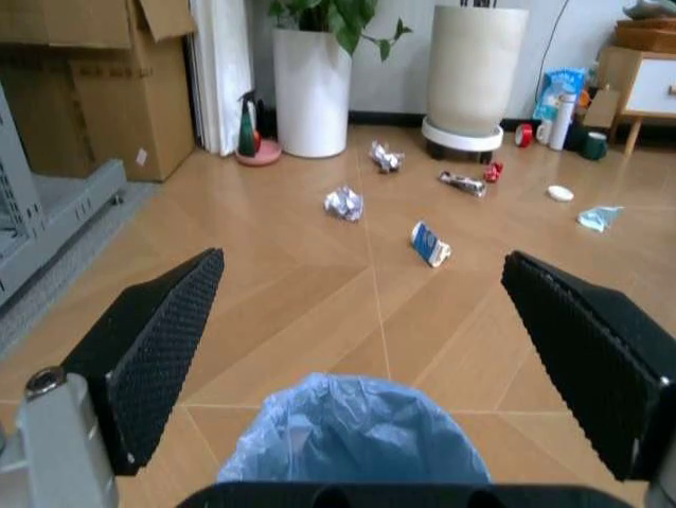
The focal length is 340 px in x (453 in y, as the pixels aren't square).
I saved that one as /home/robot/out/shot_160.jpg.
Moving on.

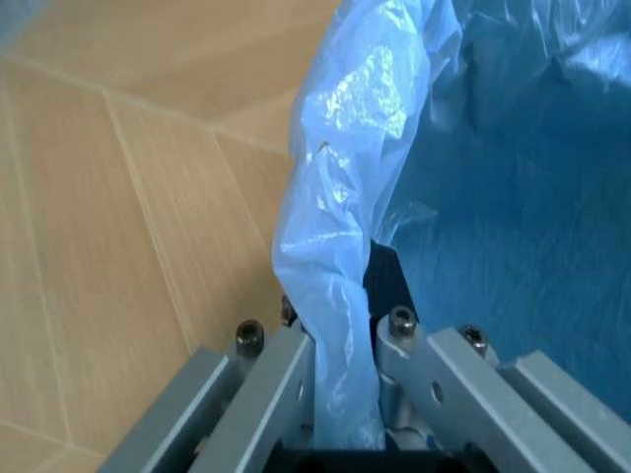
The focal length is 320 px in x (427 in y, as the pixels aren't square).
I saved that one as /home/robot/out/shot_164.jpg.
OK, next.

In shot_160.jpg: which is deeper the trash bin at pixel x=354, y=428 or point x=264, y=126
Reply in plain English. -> Point x=264, y=126 sits farther back.
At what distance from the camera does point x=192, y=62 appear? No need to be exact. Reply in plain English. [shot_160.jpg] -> Close to 5 ft.
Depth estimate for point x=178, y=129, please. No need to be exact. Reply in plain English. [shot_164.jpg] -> Roughly 2 ft from the viewpoint.
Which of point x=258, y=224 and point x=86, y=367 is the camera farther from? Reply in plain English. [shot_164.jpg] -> I'd go with point x=258, y=224.
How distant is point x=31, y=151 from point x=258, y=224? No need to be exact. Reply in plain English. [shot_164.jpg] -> Straight line: 1 ft.
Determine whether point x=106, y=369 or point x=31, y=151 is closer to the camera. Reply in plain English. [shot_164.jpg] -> Point x=106, y=369 is closest.
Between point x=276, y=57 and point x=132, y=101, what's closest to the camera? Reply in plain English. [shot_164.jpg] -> I'd say point x=132, y=101.
